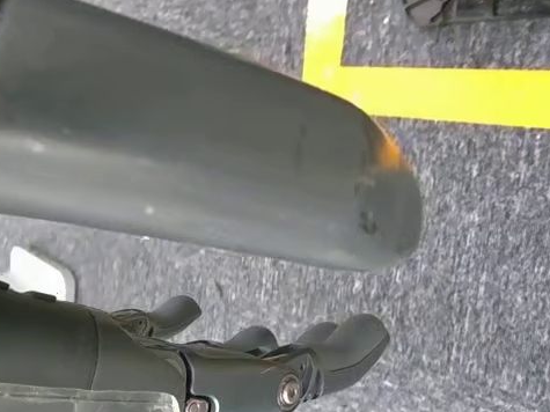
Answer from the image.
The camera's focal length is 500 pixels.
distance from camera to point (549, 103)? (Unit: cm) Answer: About 52.4 cm.
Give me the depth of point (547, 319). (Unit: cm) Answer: About 54.9 cm.
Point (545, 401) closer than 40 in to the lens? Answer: Yes.
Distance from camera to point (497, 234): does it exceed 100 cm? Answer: No.
